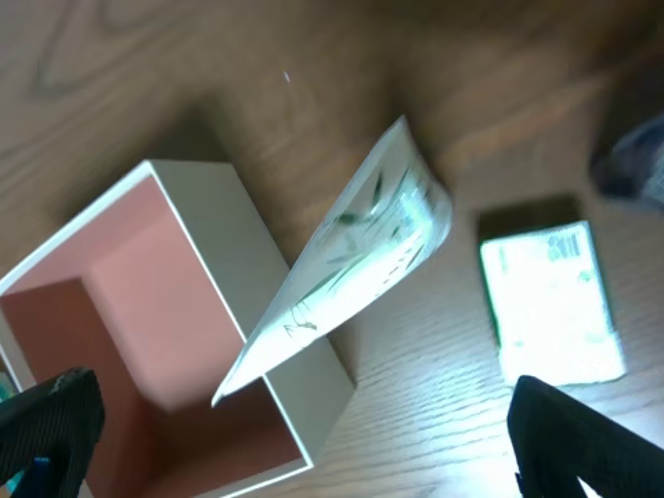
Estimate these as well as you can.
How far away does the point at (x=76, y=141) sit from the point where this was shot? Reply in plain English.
36.8 centimeters, roughly.
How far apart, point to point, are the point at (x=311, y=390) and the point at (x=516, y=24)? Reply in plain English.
Just about 24.2 centimeters.
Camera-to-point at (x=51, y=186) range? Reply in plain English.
It's about 38.4 centimeters away.
